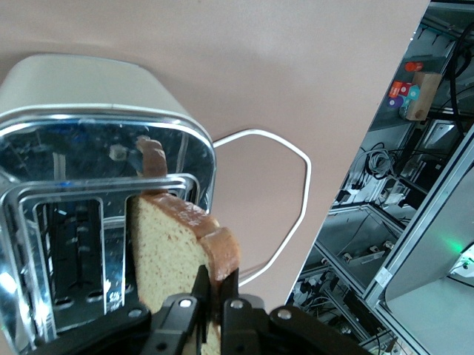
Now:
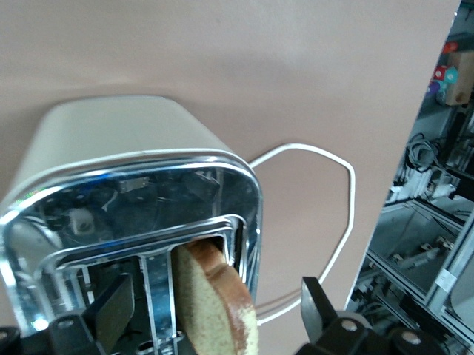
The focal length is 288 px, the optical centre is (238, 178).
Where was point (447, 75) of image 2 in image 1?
[411, 91]
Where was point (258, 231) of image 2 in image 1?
[210, 195]
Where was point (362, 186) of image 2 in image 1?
[317, 179]
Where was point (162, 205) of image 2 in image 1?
[125, 155]
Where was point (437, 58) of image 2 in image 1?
[395, 70]
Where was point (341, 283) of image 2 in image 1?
[288, 269]
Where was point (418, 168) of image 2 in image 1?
[375, 175]
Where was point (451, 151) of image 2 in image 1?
[406, 163]
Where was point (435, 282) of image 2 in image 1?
[374, 278]
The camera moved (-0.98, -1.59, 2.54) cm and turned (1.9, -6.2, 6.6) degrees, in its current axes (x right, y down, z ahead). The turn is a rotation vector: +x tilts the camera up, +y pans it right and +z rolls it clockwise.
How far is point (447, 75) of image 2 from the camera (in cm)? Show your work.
Match in image 1: (411, 91)
Lens distortion: small
With the camera's turn undone = (411, 91) rotated by (-1.9, 6.2, -6.6) degrees = (442, 73)
Shift in x = 442 − 447 = -5 px, too small to triangulate
Estimated depth ≈ 143.1 cm
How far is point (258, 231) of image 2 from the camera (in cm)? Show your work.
Match in image 1: (210, 195)
Lens distortion: small
With the camera's turn undone = (210, 195) rotated by (-1.9, 6.2, -6.6) degrees = (244, 206)
Shift in y = 206 − 231 = -25 px
Pixels from centre = 206 − 178 = 28 px
Depth = (focal length × move down − pixels from centre × move ahead) ÷ shift = (288 × (-1.59) − 28 × 2.54) ÷ (-25) = (-457.92 − 71.12) ÷ (-25) = -529.04 ÷ (-25) = 21.2 cm
